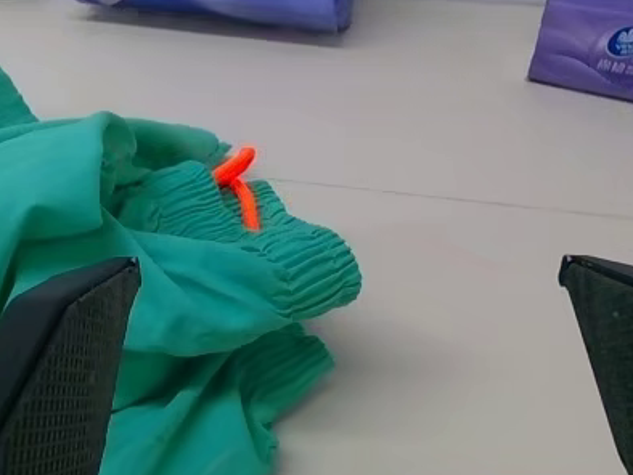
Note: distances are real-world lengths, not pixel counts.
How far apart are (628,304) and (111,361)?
7.2 cm

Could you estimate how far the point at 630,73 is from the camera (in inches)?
17.63

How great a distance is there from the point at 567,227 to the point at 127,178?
212mm

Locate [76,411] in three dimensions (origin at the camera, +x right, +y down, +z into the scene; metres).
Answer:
(-0.029, 0.021, 0.076)

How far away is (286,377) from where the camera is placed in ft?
0.70

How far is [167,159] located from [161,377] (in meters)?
0.12

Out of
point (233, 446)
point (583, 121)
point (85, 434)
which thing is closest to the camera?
point (85, 434)

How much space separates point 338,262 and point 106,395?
5.06 inches

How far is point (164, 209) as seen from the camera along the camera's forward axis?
0.816 ft

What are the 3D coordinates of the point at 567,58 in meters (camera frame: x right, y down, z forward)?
(0.180, -0.129, 0.459)

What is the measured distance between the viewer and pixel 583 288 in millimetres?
101

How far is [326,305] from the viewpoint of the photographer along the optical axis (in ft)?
0.67

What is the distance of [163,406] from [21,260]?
5.9 cm

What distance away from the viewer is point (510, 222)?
1.046ft

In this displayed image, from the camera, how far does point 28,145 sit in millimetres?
195

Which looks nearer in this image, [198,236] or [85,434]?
[85,434]

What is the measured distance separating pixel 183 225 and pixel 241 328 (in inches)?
2.59

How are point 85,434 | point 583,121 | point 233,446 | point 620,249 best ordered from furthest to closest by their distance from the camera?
point 583,121
point 620,249
point 233,446
point 85,434

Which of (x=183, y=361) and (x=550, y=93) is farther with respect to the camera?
(x=550, y=93)

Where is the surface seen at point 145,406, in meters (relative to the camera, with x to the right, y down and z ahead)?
(-0.050, 0.050, 0.186)

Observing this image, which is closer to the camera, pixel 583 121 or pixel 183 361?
pixel 183 361

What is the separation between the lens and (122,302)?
0.316 ft

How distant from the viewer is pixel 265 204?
26.5 cm
